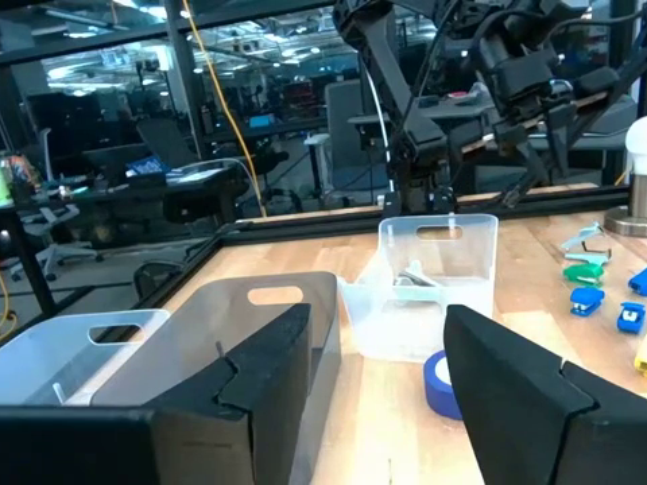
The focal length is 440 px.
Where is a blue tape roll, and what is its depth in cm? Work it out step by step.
Pixel: (438, 390)
Edge pixels: (430, 357), (446, 416)
Apparent size = sqrt((446 - 430)**2 + (416 - 357)**2) = 61 px
Real size ~ 5.0 cm
Depth = focal length * real size / apparent size = 440 * 5.0 / 61 = 36.1 cm
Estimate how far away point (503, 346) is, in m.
0.08
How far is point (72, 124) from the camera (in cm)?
359.1
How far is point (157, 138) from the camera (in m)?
2.42
